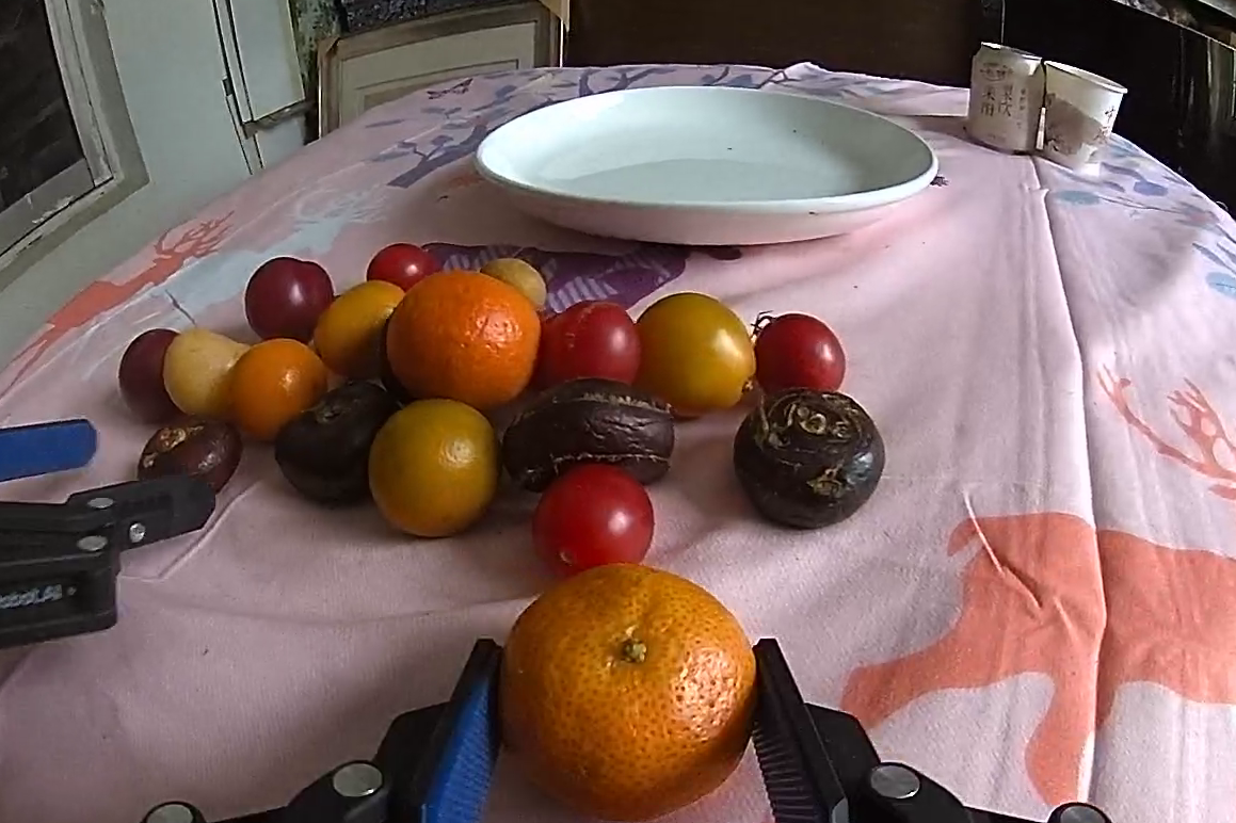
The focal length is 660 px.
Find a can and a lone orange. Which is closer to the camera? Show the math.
Can: pixel (1005, 97), depth ≈ 39.2 cm
Lone orange: pixel (627, 691), depth ≈ 9.5 cm
Compare the depths: 9.5 < 39.2
Closer to the camera: lone orange
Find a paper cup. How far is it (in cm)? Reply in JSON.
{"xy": [1079, 110], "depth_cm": 35.9}
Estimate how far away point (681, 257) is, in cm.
28.2
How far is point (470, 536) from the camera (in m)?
0.17
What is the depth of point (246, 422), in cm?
19.9
